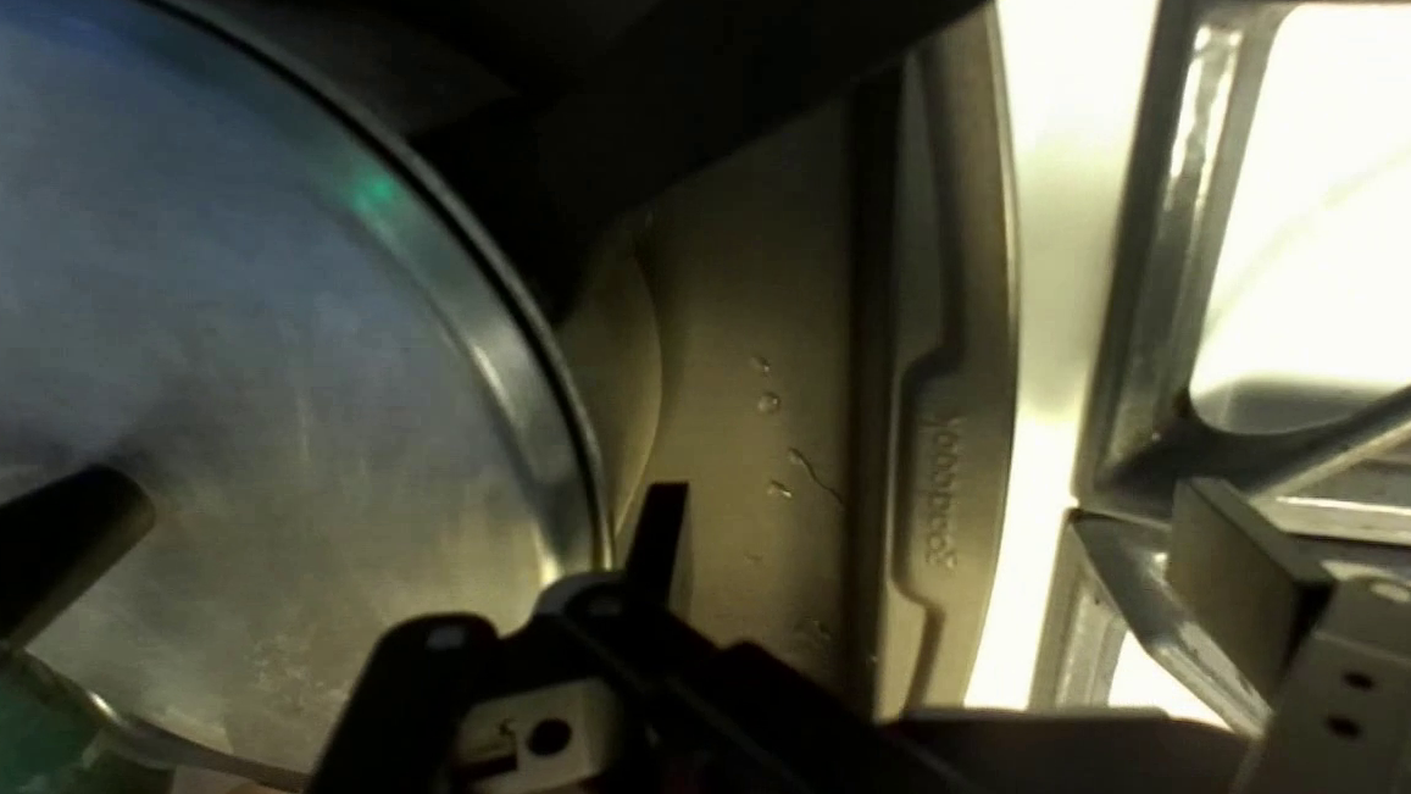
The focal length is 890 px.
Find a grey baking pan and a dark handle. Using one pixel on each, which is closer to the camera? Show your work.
Grey baking pan: at (762, 447), depth ≈ 21.3 cm
Dark handle: at (67, 543), depth ≈ 13.4 cm
Comparison: 13.4 < 21.3
Closer: dark handle
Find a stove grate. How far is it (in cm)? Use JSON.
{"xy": [1154, 323], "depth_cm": 18.4}
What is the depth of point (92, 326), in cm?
13.3
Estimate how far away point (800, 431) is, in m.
0.209
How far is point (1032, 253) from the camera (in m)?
0.184
